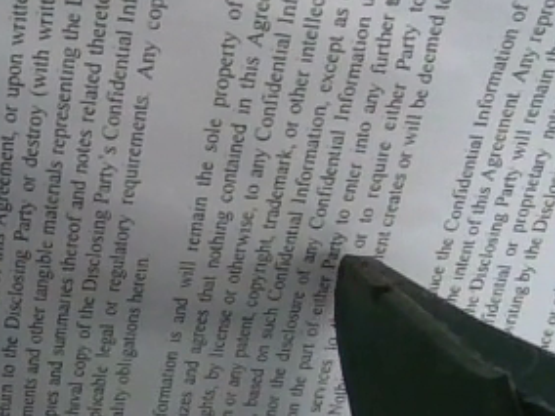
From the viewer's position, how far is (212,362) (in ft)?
0.537

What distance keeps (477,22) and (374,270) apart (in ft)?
0.151

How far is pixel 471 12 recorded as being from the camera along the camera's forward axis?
0.483 feet

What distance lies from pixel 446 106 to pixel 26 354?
8.8 centimetres

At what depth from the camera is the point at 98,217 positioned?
146 mm

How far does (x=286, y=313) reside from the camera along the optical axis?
16.3cm

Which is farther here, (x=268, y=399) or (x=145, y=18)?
(x=268, y=399)

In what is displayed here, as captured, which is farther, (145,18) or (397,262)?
(397,262)

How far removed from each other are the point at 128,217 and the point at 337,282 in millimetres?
38

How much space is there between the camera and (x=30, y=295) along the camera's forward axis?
0.149 meters

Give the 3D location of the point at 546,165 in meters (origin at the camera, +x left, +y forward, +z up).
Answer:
(-0.047, 0.162, 0.008)

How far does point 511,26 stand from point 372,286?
5.3 centimetres

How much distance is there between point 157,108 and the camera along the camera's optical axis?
0.140 meters

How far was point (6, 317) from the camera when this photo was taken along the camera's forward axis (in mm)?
150

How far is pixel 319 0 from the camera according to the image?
0.458 feet

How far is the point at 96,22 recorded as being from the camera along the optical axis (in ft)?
0.435

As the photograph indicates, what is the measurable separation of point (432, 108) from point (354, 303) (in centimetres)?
3.8

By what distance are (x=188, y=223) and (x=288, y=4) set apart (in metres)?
0.041

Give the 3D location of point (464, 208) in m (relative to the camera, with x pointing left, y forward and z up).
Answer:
(-0.033, 0.162, 0.000)

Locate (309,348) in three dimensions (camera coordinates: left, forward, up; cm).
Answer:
(-0.5, 16.7, -2.7)
